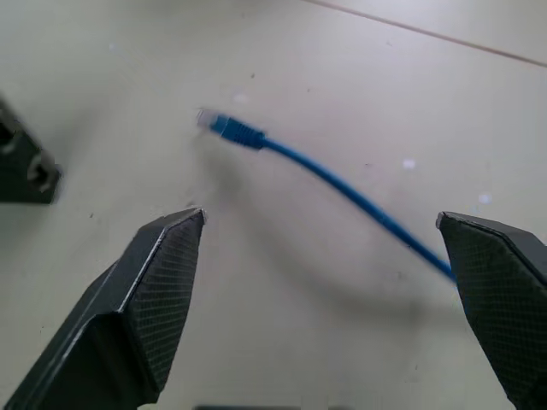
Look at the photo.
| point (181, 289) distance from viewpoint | 8.1 centimeters |
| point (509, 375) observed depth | 6.8 centimeters |
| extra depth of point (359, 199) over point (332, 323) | 2.3 centimeters |
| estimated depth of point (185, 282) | 8.5 centimeters |
